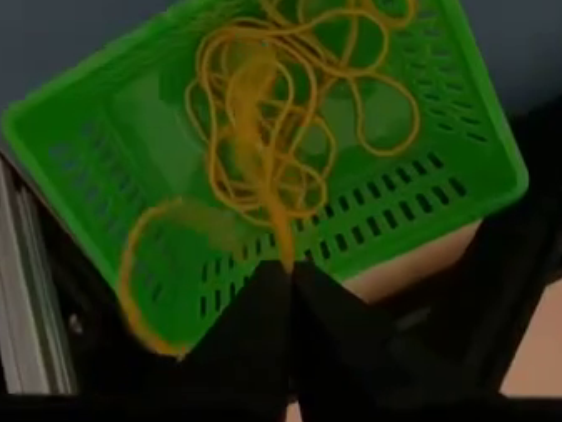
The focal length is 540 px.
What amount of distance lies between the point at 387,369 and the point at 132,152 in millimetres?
193

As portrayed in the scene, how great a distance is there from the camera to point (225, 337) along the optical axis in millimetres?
72

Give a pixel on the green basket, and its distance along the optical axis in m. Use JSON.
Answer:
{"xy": [269, 137], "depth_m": 0.233}

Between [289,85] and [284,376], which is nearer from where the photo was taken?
[284,376]

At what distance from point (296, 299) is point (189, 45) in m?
0.156

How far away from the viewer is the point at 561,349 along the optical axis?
1.023 feet

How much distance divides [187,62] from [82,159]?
0.059 metres

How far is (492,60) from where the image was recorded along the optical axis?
0.234 m

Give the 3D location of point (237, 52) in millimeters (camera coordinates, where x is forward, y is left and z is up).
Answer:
(221, 18, 65)

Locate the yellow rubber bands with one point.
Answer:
[277,87]

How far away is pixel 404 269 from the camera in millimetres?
261

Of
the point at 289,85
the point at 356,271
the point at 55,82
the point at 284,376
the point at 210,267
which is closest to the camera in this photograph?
the point at 284,376

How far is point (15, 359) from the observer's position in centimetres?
20.6

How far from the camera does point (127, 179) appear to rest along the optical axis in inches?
9.23

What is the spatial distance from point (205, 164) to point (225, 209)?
2.3 cm

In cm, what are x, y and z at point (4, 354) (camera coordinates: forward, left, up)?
(20.7, 10.9, -5.6)

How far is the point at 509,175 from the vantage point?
0.194 metres

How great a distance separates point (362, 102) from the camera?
9.27 inches

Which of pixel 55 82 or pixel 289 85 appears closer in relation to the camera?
pixel 55 82
